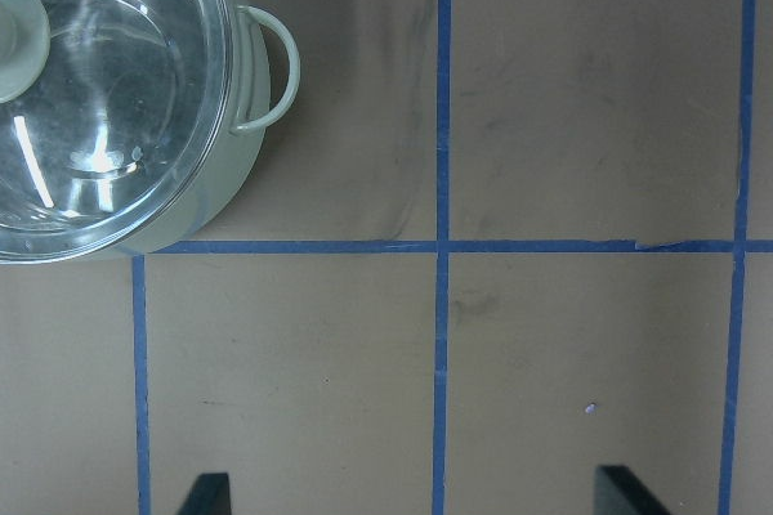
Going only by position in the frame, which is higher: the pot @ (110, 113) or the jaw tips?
the pot @ (110, 113)

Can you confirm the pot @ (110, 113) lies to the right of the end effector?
no

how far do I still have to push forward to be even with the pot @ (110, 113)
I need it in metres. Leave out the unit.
0.204

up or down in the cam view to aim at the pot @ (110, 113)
up

